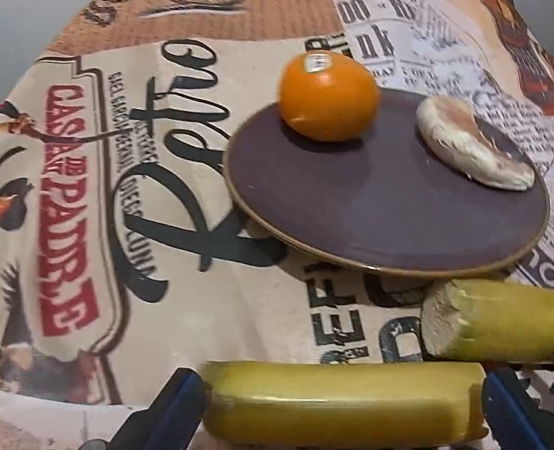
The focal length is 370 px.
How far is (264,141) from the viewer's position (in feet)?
0.755

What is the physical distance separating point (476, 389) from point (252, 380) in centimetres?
8.3

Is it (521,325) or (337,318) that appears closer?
(521,325)

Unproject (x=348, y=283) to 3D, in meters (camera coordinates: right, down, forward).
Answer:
(0.035, 0.028, 0.177)

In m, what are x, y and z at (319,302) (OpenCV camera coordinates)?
(0.020, 0.036, 0.172)

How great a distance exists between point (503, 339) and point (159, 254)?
6.71 inches

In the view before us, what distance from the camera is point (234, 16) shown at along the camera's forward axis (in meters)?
0.372

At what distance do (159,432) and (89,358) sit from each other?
110 millimetres

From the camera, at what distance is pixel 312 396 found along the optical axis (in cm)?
11.8

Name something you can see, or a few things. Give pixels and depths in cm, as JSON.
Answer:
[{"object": "printed newspaper-style cloth", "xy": [72, 244], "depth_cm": 20.9}, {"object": "purple plate", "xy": [380, 207], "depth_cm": 19.9}]

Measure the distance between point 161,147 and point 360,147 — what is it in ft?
0.450

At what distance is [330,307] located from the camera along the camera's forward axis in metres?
0.170

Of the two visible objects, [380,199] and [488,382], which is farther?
[380,199]

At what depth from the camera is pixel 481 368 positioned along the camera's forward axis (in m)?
0.120

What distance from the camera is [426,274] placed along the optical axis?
142mm

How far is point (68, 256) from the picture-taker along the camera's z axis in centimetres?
20.3

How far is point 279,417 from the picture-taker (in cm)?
11.6

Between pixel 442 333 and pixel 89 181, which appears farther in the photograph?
pixel 89 181
